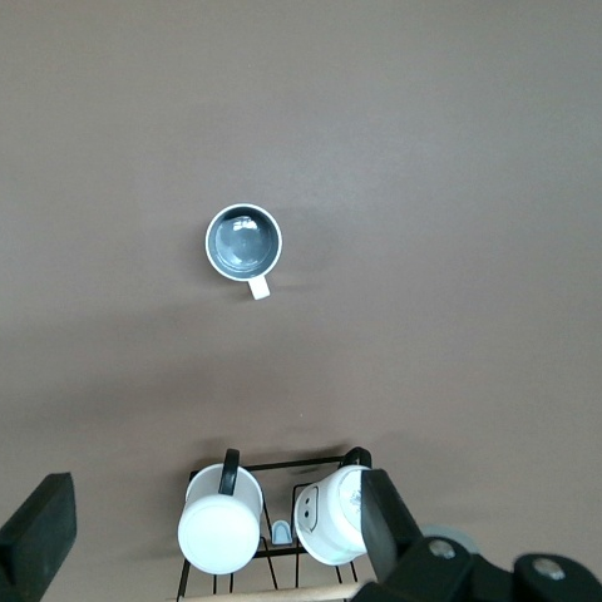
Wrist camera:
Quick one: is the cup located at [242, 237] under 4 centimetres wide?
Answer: Nope.
